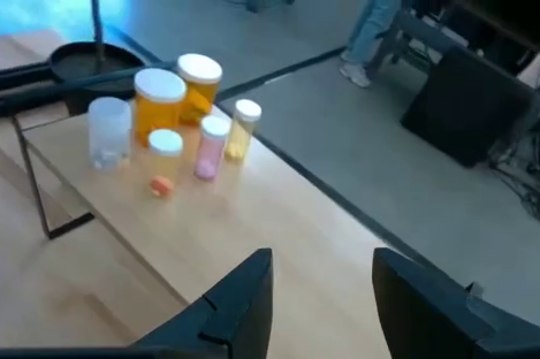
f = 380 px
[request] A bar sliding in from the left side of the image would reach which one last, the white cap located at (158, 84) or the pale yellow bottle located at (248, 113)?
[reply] the pale yellow bottle
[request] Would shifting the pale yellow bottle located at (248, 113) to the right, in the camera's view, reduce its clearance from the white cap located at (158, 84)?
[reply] no
